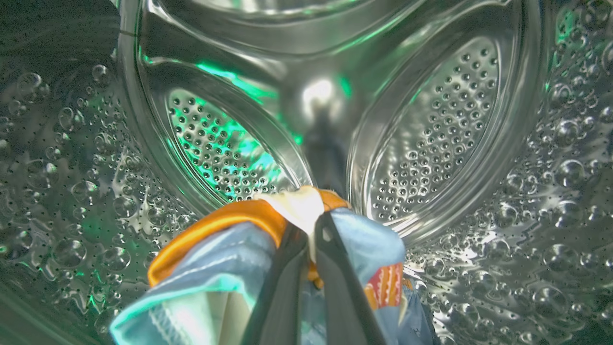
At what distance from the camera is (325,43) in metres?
0.215

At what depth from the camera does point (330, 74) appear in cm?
23.6

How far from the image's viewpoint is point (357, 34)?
8.21 inches

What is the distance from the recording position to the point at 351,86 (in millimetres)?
242

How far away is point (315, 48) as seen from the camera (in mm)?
219

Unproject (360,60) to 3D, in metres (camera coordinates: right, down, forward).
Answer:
(0.054, -0.121, 0.225)

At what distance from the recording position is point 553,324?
0.559ft

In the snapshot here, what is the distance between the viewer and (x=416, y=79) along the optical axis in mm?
239

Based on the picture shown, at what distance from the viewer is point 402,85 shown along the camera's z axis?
243 millimetres

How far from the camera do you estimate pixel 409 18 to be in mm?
200
